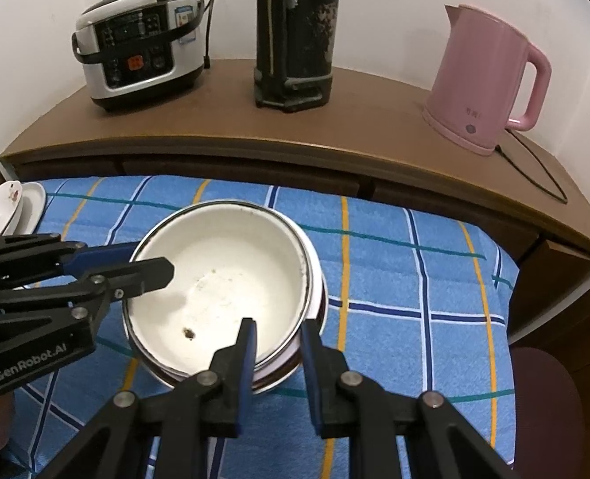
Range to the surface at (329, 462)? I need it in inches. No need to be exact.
Depth: 6 in.
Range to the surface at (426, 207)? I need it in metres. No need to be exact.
About 0.33 m from the camera.
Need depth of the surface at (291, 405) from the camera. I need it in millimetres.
Its depth is about 166 mm.
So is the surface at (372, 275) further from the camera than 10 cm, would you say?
Yep.
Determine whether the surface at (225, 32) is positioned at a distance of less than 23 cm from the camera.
Nope.
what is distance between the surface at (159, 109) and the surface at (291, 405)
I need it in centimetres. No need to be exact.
roughly 42 cm
